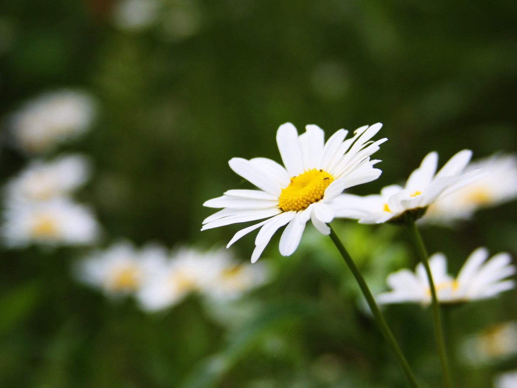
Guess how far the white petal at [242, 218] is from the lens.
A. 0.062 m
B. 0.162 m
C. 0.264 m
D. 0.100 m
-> B
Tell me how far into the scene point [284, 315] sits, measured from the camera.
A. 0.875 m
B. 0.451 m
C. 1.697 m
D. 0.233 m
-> D
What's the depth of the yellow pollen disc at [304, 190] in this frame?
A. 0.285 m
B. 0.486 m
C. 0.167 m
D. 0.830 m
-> C
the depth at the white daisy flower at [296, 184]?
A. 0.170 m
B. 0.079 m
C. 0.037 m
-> A
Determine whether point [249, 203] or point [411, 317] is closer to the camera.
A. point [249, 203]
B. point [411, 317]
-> A
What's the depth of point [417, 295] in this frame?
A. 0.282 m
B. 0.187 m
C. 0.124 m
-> B
